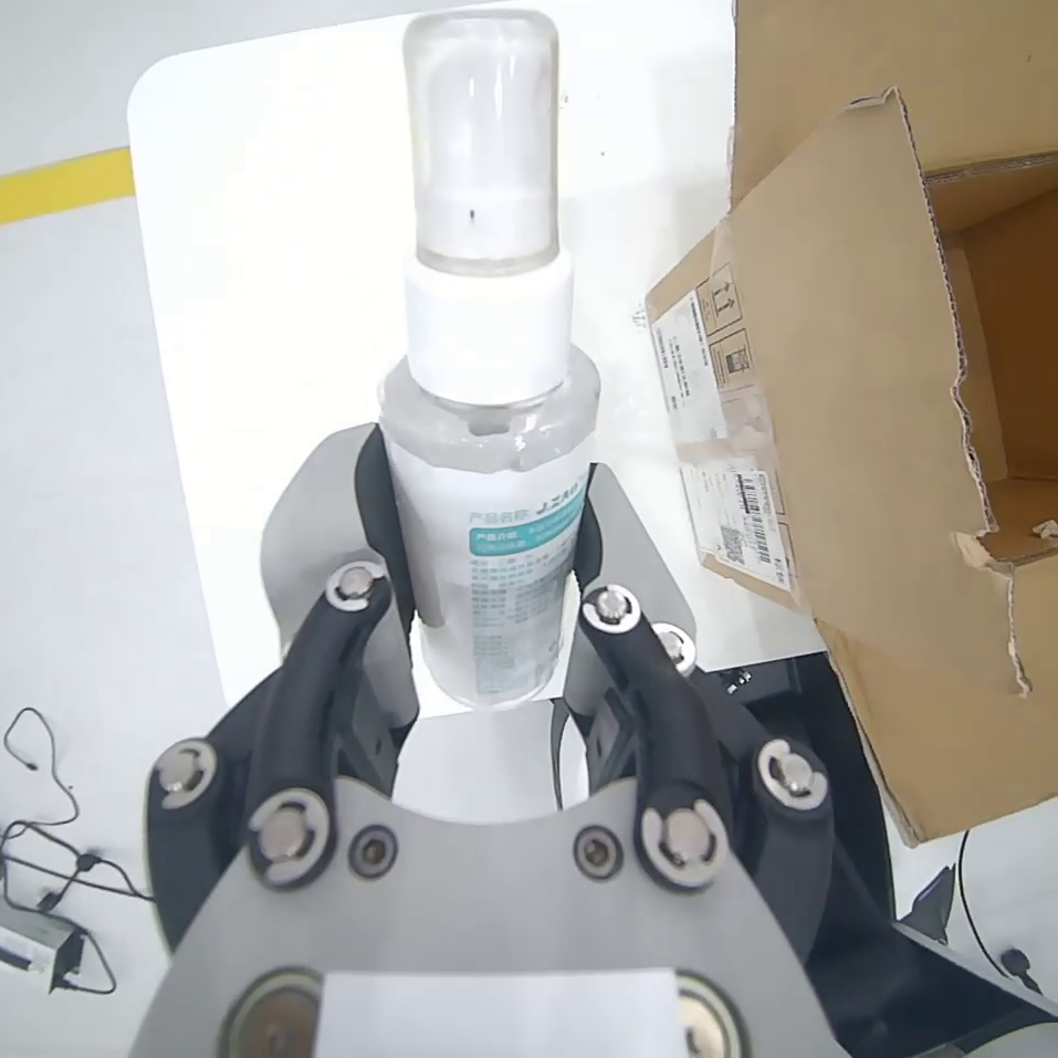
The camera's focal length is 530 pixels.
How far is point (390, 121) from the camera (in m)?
0.431
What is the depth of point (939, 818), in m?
0.251
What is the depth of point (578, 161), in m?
0.437
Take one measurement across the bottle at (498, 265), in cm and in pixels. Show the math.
Actual size ≈ 14.0 cm
Endpoints: (469, 705), (515, 10)
Size in the image = sqrt((515 - 469)^2 + (705 - 10)^2) = 697 px
